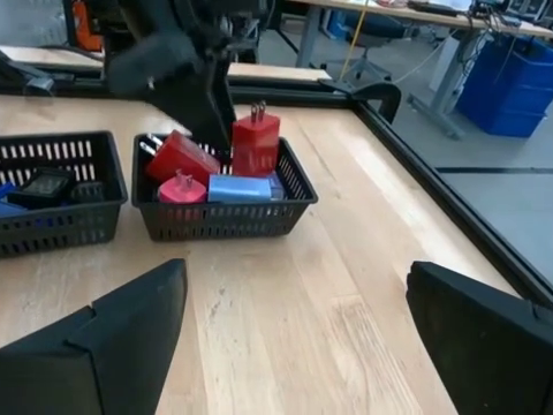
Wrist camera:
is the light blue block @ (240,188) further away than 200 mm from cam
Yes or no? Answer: Yes.
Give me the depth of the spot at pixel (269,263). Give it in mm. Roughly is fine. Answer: 323
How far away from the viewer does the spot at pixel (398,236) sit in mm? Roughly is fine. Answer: 385
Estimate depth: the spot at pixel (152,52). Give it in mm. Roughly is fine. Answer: 217
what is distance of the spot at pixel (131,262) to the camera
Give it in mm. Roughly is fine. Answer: 294
